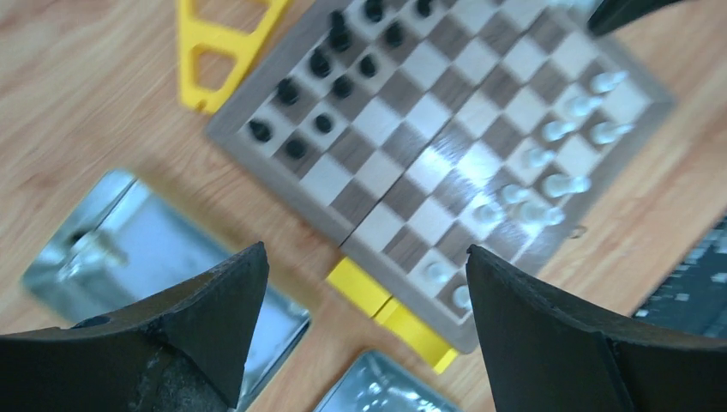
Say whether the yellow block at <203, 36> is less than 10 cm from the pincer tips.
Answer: No.
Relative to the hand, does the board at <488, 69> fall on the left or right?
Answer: right
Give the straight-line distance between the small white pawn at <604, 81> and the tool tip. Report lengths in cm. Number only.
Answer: 28.4
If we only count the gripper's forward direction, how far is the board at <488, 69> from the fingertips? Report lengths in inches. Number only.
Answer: 8.0
